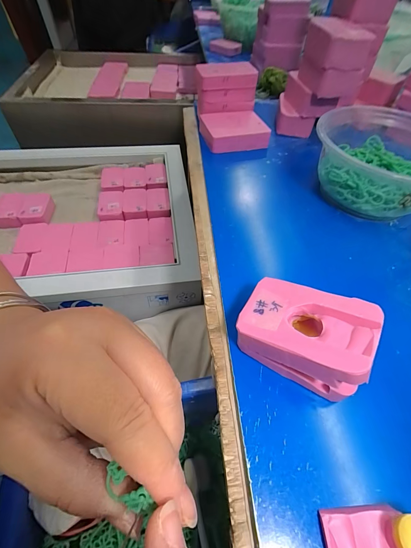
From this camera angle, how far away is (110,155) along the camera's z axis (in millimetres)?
618

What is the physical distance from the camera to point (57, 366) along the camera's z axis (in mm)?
92

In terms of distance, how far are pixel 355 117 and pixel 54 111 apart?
0.69 meters

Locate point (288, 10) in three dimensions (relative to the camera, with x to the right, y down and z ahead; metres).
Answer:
(0.137, -0.433, 0.443)

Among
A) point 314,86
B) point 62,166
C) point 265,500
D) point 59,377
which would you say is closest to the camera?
point 59,377

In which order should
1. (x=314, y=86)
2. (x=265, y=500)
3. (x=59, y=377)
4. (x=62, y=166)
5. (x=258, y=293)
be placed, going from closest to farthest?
(x=59, y=377)
(x=265, y=500)
(x=258, y=293)
(x=314, y=86)
(x=62, y=166)

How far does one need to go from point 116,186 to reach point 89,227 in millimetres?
112

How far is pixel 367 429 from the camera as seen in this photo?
6.02 inches

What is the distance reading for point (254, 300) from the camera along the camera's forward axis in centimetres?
16.8

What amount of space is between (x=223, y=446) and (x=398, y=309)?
0.16m

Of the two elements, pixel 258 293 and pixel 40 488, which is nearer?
pixel 40 488

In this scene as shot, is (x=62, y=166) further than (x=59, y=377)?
Yes

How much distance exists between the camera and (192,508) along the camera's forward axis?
96 mm

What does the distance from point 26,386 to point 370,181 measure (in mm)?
290

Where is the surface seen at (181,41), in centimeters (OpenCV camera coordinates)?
(-8.3, -79.3, 92.2)

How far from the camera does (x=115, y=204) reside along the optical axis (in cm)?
52.2

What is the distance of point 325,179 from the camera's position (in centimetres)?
27.1

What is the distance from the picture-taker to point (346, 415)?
15.6cm

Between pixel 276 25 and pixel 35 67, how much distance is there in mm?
679

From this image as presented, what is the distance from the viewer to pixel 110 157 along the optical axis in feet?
2.01

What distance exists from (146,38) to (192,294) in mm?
1063

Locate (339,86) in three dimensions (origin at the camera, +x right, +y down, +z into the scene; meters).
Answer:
(0.150, -0.208, 0.301)

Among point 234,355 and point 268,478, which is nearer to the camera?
point 268,478
